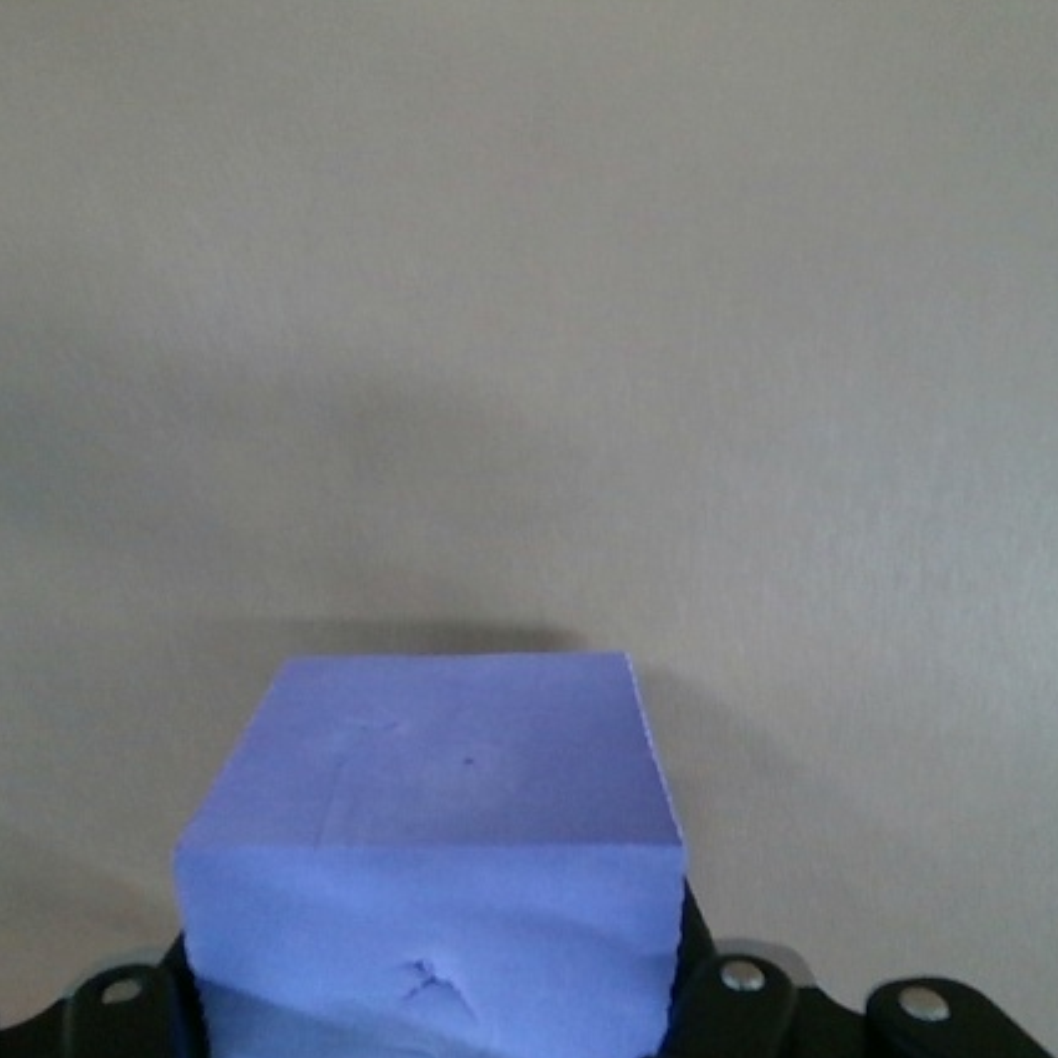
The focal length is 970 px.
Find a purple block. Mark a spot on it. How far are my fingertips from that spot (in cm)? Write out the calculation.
Where the fingertips would meet: at (455, 884), depth ~ 16.4 cm
Purple block: at (431, 852), depth ~ 11.2 cm
Forward = object depth - fingertip depth = 11.2 - 16.4 = -5.2 cm
Right of the fingertips ~ 0.1 cm
Down from the fingertips ~ -2.3 cm
Straight-line distance = sqrt(forward**2 + right**2 + down**2) = sqrt((-5.2)**2 + 0.1**2 + (-2.3)**2) = 5.7 cm
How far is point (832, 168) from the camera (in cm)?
18.3
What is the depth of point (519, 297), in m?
0.19
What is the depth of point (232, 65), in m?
0.19
